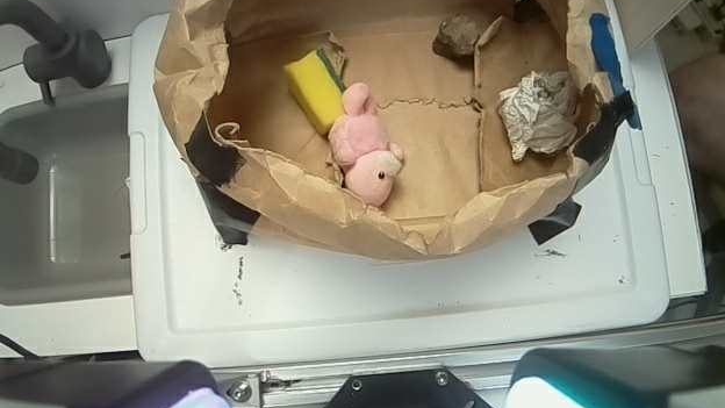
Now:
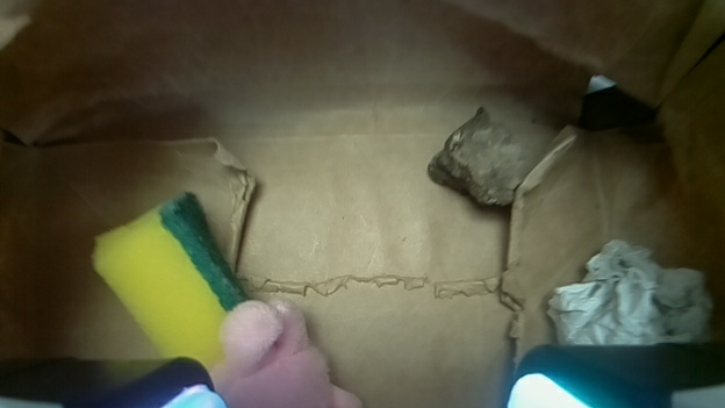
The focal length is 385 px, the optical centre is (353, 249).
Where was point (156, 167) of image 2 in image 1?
[294, 52]
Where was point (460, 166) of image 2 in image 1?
[446, 36]
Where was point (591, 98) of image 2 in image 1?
[519, 4]
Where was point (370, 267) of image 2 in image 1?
[404, 95]
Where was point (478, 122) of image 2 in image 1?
[455, 16]
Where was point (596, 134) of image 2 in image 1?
[523, 24]
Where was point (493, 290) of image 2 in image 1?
[469, 102]
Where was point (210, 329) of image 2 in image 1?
[335, 102]
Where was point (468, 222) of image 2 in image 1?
[455, 73]
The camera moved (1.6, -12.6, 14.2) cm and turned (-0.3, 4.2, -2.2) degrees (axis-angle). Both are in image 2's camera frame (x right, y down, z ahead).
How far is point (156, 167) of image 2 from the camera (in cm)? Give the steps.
Match in image 1: (294, 52)
Lens distortion: small
Without the rotation = (294, 52) rotated by (0.3, -4.2, 2.2) degrees = (272, 44)
Parallax in y = 44 − 167 = -123 px
Pixels from centre = 44 − 249 = -205 px
Depth = (focal length × move down − pixels from centre × move ahead) ÷ parallax = (385 × (-12.6) − (-205) × 14.2) ÷ (-123) = (-4851 − (-2911)) ÷ (-123) = -1940 ÷ (-123) = 15.8 cm
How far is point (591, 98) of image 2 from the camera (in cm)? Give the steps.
Match in image 1: (519, 4)
Lens distortion: too large to triangulate
Depth ≈ 15.5 cm
